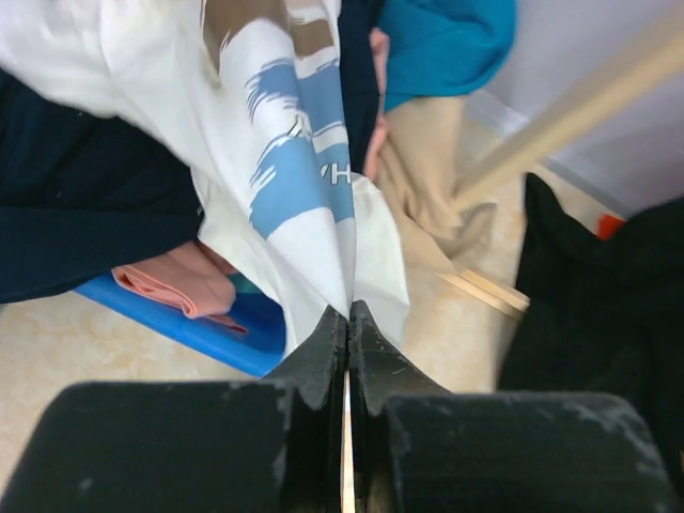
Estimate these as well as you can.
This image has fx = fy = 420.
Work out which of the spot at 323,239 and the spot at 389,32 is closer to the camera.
spot at 323,239
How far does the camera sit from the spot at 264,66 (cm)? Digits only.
14
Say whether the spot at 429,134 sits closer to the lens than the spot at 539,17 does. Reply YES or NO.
YES
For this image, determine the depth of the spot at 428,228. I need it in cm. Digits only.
32
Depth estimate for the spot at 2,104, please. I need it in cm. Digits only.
25
